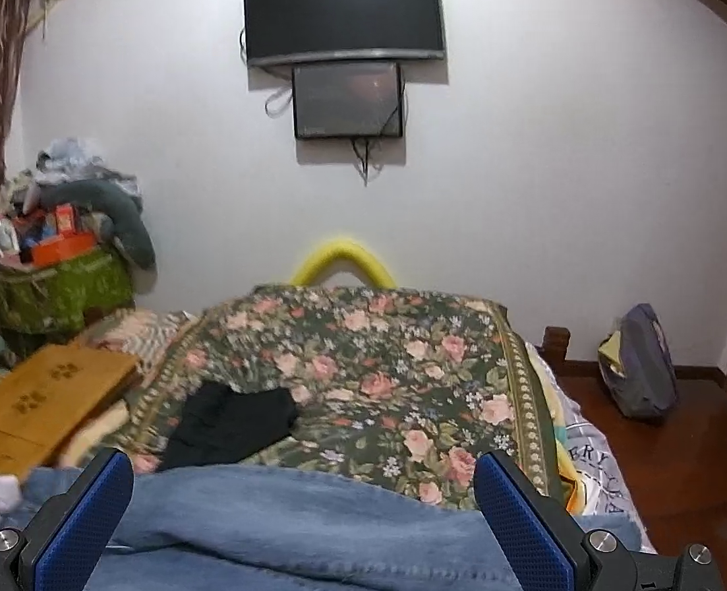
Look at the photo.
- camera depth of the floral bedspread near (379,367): 70.8 centimetres.
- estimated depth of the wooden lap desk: 59.3 centimetres.
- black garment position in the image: (234,419)
